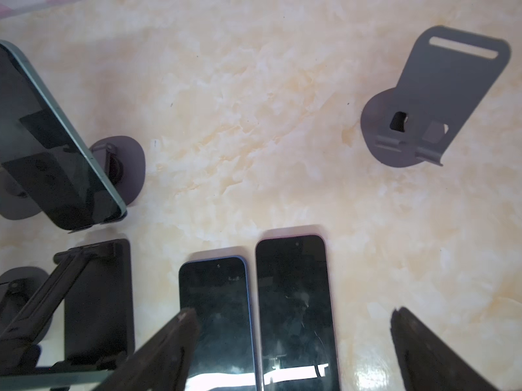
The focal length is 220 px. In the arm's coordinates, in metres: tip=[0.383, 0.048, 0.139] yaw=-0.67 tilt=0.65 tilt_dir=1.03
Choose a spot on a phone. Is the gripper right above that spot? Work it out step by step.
Phone: pixel (299, 356)
Where the gripper would land: (302, 274)
Gap right in the image ≈ -0.004 m
Gap up in the image ≈ -0.069 m
Image right, in the arm's axes = (cos(yaw), sin(yaw)) = (cos(-0.67), sin(-0.67)) = (0.784, -0.621)
Image up, in the arm's axes = (-sin(yaw), cos(yaw)) = (0.621, 0.784)
Move = gap right × image right + gap up × image up = -0.004 × (0.784, -0.621) + (-0.069) × (0.621, 0.784) = (-0.046, -0.052) m
Target = tip + move = (0.383, 0.048) + (-0.046, -0.052) = (0.337, -0.004) m
Length of the move = √((-0.046)² + (-0.052)²) = 0.069 m
Lined up (within 0.02 m)? 0.069 ≥ 0.02, so no
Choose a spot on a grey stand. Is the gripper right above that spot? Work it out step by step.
Grey stand: pixel (414, 117)
Where the gripper would land: (302, 274)
Gap right in the image ≈ 0.095 m
Gap up in the image ≈ 0.121 m
Image right, in the arm's axes = (cos(yaw), sin(yaw)) = (cos(-0.67), sin(-0.67)) = (0.784, -0.621)
Image up, in the arm's axes = (-sin(yaw), cos(yaw)) = (0.621, 0.784)
Move = gap right × image right + gap up × image up = 0.095 × (0.784, -0.621) + 0.121 × (0.621, 0.784) = (0.150, 0.036) m
Target = tip + move = (0.383, 0.048) + (0.150, 0.036) = (0.533, 0.084) m
Length of the move = √(0.150² + 0.036²) = 0.154 m
Lined up (within 0.02 m)? 0.154 ≥ 0.02, so no
